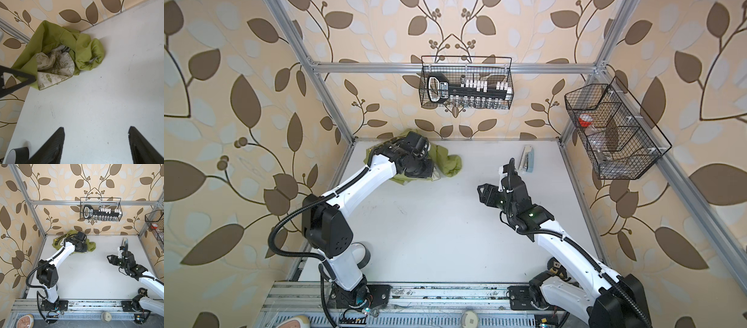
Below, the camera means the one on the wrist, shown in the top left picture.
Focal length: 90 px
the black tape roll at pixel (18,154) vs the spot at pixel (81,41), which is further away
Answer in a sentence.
Of the black tape roll at pixel (18,154) and the spot at pixel (81,41), the more remote from the camera is the black tape roll at pixel (18,154).
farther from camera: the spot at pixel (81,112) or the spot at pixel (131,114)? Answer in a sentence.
Seen from the camera, of the spot at pixel (81,112) and the spot at pixel (131,114) the further one is the spot at pixel (81,112).
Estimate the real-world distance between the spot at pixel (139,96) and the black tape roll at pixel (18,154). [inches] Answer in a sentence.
The segment joining the spot at pixel (139,96) and the black tape roll at pixel (18,154) has a length of 20.9 inches.
